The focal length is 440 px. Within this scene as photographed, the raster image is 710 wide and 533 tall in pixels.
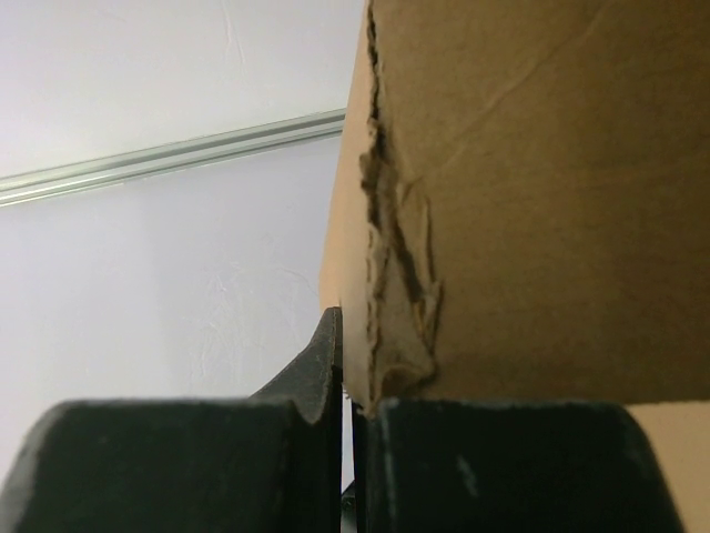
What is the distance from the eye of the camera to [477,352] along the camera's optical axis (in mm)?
66

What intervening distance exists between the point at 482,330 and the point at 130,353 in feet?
2.10

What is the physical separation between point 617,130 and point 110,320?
67.1 cm

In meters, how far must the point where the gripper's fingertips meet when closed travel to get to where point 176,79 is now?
0.48

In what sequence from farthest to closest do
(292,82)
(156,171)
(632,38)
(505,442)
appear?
(156,171)
(292,82)
(632,38)
(505,442)

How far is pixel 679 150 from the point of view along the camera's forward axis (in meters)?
0.06

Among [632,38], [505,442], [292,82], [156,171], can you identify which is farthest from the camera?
[156,171]

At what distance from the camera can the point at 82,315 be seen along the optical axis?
1.984 feet

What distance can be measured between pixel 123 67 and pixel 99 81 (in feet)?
0.12

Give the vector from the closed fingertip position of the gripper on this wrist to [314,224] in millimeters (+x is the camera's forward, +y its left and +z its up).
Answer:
(512, 56, 83)

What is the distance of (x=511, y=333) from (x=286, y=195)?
62.5cm

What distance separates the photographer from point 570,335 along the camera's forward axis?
64 millimetres

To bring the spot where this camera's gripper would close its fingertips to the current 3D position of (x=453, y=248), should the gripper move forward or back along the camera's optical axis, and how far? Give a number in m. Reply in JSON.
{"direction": "back", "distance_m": 0.082}

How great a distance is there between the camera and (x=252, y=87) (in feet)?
1.85

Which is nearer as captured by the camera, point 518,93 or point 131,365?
point 518,93

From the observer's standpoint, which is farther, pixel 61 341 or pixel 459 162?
pixel 61 341

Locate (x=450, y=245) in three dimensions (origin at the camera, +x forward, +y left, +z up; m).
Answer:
(0.067, -0.015, 0.003)

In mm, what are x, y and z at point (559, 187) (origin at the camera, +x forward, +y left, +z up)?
(65, -31, 12)

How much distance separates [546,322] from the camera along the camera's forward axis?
0.07 meters

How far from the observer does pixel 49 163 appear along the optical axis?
60.1cm

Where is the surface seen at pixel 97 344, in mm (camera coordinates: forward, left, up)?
(600, 357, -108)

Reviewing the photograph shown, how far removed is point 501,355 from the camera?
0.07 m

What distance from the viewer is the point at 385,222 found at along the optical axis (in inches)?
2.72

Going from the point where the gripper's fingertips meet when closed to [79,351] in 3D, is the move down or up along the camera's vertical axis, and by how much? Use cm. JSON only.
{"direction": "down", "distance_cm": 9.8}

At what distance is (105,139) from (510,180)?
65.2 centimetres

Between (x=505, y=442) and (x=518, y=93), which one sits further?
(x=518, y=93)

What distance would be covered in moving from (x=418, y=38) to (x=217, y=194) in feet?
2.06
